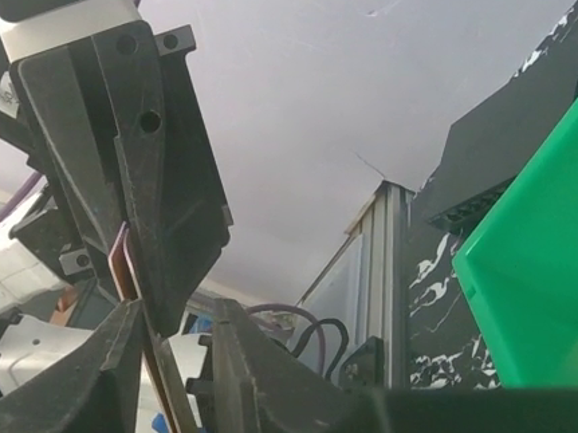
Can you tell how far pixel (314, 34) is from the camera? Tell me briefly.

Pixel (314, 34) lies at roughly 24.1 inches from the camera.

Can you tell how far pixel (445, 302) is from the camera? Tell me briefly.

Pixel (445, 302) lies at roughly 19.1 inches from the camera.

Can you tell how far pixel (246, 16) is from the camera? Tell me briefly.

Pixel (246, 16) lies at roughly 23.9 inches from the camera.

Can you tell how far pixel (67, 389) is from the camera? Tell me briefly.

Pixel (67, 389) lies at roughly 3.1 inches from the camera.

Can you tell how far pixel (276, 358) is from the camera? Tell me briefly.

Pixel (276, 358) lies at roughly 3.9 inches from the camera.

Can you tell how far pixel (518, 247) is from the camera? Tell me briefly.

Pixel (518, 247) lies at roughly 12.2 inches from the camera.

